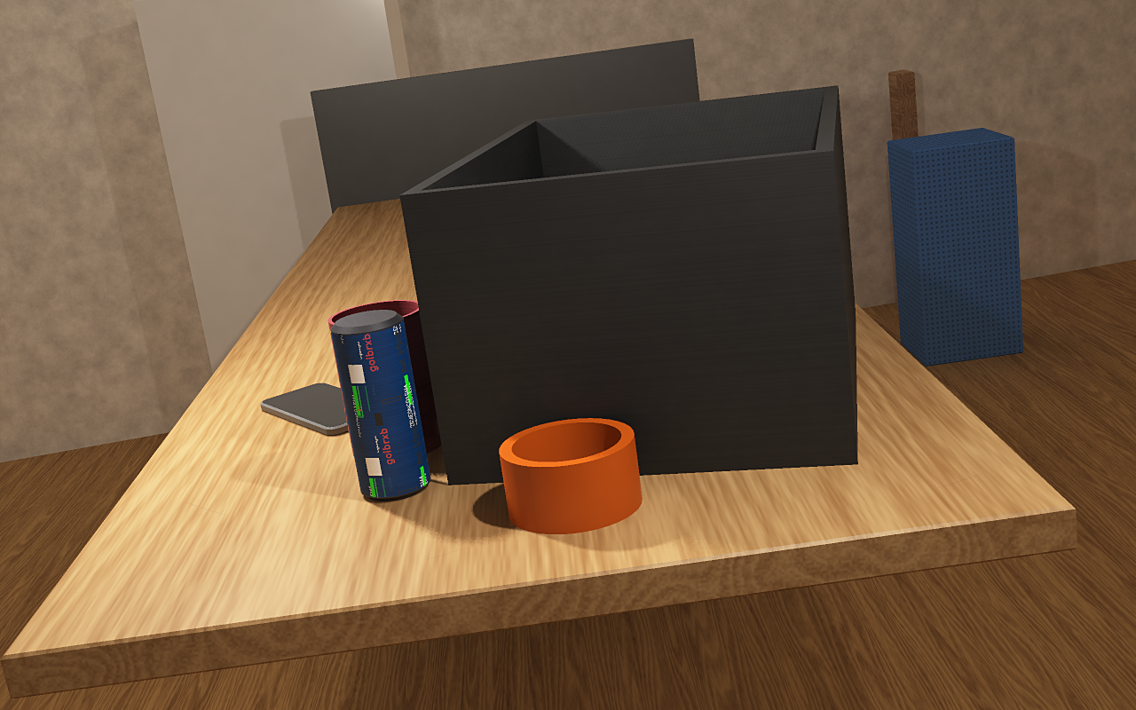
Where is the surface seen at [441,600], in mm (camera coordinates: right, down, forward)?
(-78, 151, 829)

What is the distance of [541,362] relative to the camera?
96.5 cm

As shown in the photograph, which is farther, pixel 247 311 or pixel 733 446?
pixel 247 311

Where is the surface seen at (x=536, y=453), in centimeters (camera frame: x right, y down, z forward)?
(-2.2, 7.0, 95.7)

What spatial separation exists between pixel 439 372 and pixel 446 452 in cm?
6.2

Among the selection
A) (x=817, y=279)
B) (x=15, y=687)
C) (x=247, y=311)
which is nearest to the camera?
(x=15, y=687)

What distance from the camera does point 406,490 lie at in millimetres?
989

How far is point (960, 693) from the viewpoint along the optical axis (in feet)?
6.827

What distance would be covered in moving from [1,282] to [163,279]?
440 mm

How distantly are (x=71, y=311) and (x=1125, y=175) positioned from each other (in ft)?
10.714

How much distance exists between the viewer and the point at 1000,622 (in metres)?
2.272

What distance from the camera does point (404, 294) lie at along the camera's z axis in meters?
1.670

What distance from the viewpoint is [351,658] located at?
2.460m

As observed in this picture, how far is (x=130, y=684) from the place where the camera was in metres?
2.474

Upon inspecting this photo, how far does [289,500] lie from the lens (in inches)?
40.22

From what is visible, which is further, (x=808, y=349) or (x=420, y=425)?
(x=420, y=425)

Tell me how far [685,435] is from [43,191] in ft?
10.580
